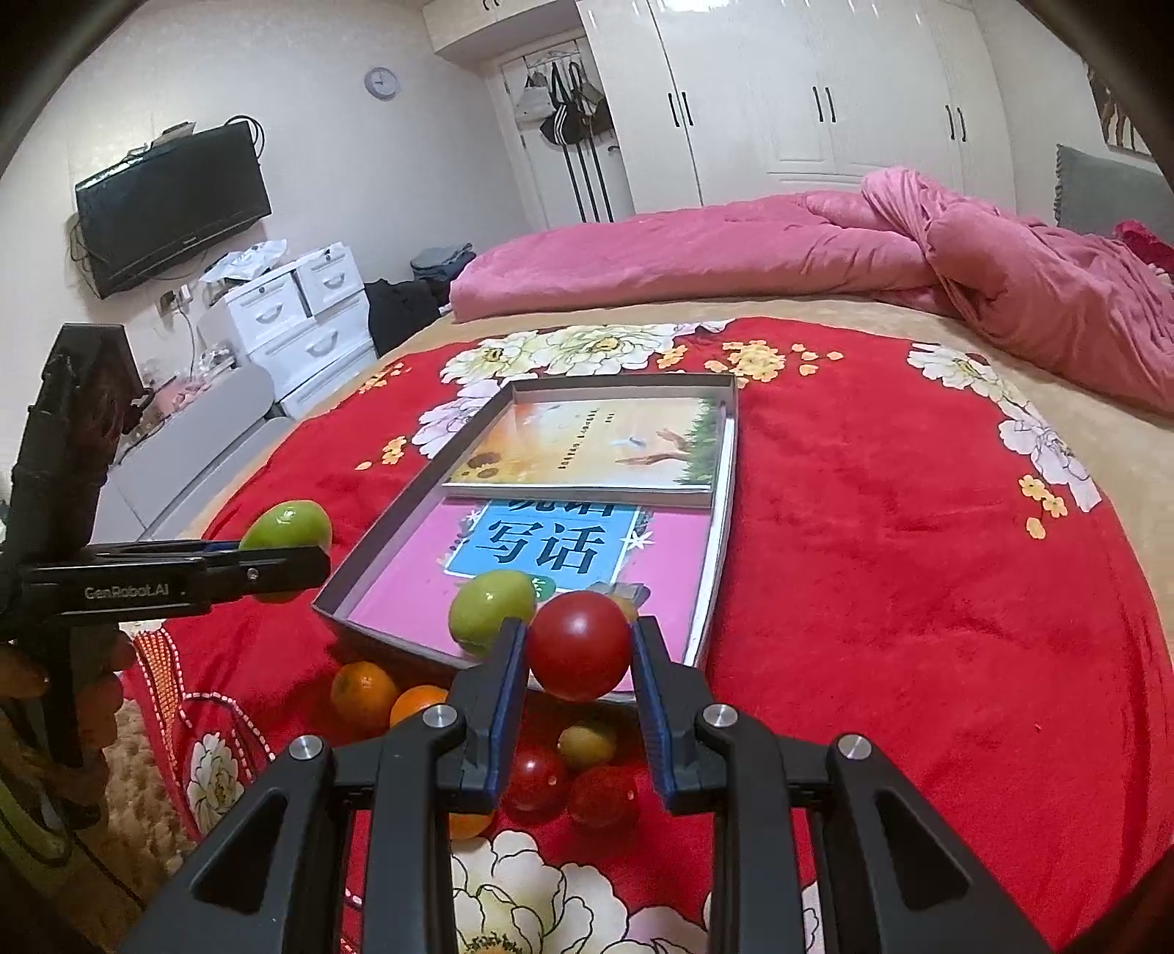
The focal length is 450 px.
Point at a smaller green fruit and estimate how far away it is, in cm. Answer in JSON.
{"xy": [489, 605], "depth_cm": 21.0}
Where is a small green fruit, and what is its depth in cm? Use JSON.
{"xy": [587, 742], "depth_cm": 16.9}
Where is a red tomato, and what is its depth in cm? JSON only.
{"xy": [579, 644], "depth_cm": 10.7}
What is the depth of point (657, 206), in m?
2.171
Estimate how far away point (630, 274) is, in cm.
68.1
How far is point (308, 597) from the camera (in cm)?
29.2
